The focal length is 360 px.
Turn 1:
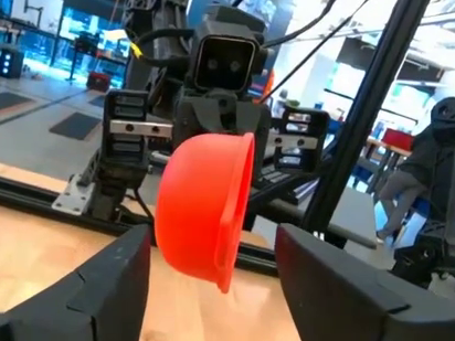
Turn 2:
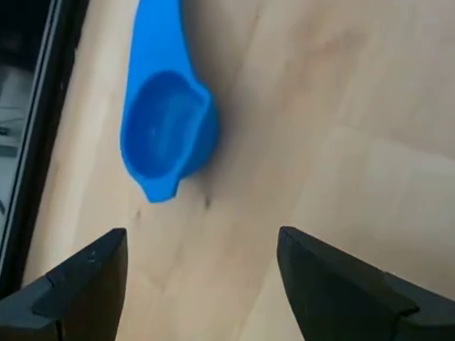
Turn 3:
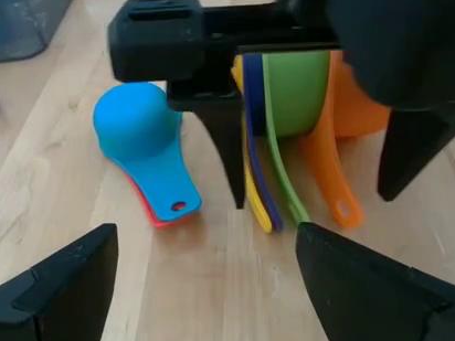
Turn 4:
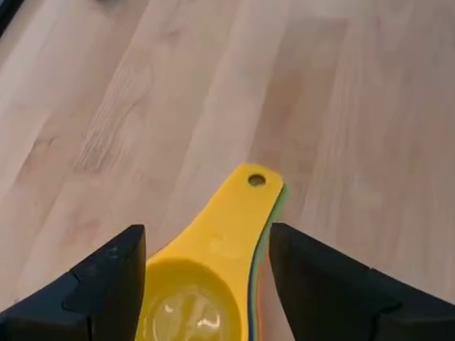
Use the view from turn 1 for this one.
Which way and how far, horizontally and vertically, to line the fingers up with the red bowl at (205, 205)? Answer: left: 0.1 centimetres, up: 1.0 centimetres
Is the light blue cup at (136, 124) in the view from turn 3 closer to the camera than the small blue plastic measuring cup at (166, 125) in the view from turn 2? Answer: no
